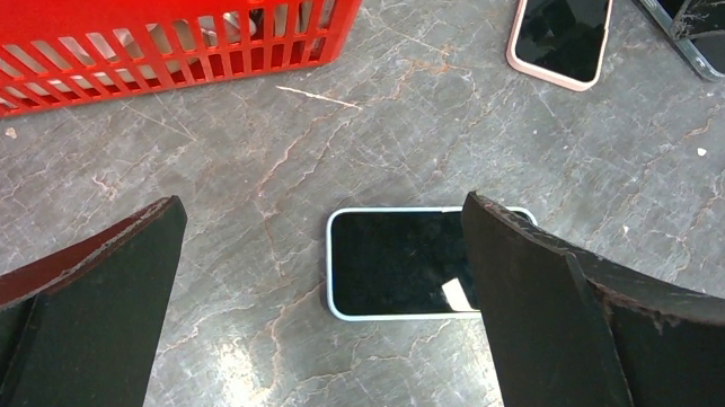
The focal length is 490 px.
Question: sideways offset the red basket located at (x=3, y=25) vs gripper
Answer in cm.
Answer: 16.3 cm left, approximately.

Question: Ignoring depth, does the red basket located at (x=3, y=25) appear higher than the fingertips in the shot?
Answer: Yes.

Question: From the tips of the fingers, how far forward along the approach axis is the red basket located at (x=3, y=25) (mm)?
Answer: Close to 123 mm.

